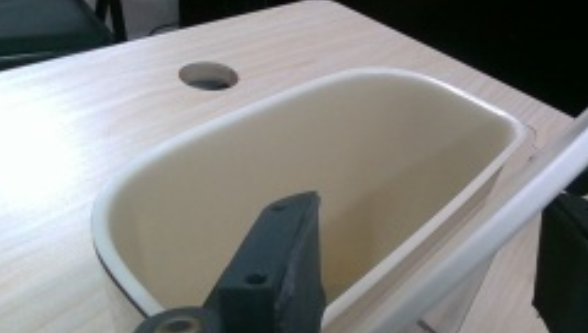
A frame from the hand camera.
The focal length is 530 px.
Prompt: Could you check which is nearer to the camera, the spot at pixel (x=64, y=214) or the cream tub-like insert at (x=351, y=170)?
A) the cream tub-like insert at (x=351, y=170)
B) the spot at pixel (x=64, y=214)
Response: A

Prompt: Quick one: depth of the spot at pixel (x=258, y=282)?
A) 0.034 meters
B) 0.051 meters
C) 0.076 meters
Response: C

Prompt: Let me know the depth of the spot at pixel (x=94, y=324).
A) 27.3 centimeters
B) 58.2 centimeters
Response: A

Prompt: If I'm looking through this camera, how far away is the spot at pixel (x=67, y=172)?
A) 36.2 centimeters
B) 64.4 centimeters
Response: A

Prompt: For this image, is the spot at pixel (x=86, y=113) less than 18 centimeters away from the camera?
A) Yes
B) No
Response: B

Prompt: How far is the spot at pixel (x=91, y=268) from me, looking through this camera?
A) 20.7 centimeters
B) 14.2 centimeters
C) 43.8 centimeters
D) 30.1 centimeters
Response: D

